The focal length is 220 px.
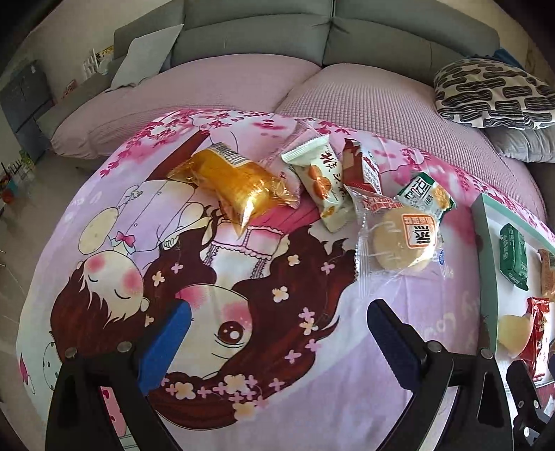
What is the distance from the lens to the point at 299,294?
0.160 metres

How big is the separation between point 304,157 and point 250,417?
21.9 cm

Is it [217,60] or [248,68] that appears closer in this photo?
[248,68]

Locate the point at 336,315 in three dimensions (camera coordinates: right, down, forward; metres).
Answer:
(0.045, 0.067, 0.149)

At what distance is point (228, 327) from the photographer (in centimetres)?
14.7

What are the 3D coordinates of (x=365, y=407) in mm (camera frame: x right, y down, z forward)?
(64, 130, 105)

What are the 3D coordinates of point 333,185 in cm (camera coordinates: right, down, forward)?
(5.1, -3.7, 19.3)

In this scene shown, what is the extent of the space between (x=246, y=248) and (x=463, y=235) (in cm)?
24.1

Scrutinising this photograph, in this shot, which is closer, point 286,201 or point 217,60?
point 286,201

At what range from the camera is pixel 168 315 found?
8.6 centimetres

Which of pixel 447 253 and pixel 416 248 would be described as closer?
pixel 416 248

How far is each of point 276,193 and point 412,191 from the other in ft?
0.451

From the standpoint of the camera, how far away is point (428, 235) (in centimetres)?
13.0

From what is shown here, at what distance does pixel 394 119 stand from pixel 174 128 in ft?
1.248

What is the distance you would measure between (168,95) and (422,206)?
0.643 meters

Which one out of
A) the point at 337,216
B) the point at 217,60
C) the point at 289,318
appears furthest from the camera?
the point at 217,60

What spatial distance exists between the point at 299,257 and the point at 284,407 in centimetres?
12.0

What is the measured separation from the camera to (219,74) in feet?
1.710

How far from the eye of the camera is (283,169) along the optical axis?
20.0cm

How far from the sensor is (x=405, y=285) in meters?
0.156

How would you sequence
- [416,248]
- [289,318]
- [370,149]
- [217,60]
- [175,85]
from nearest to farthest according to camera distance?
[416,248] < [289,318] < [370,149] < [175,85] < [217,60]

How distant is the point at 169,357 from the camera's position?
74 mm

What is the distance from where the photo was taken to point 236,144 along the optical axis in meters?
0.261
